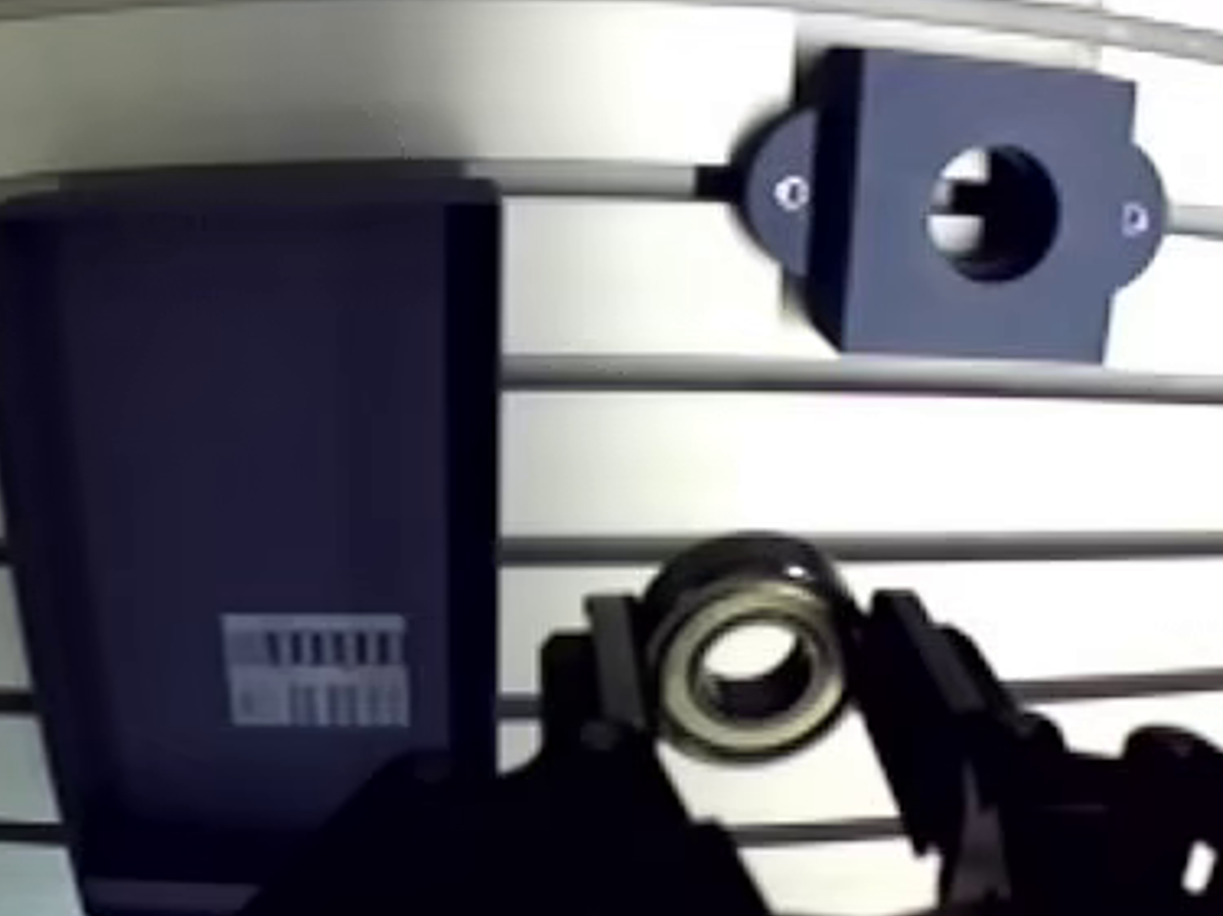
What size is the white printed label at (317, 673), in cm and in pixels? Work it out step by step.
True span ≈ 5.1 cm
Edge pixels: (226, 673), (406, 673)
Apparent span = 406 - 226 = 180 px
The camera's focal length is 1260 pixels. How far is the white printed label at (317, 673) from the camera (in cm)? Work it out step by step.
Depth = focal length × true span / apparent span = 1260 × 5.1 / 180 = 35.7 cm
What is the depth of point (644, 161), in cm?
30.2
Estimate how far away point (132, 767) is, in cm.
35.4
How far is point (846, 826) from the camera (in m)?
0.388
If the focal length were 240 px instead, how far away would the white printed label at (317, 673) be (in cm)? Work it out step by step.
Depth = focal length × true span / apparent span = 240 × 5.1 / 180 = 6.8 cm
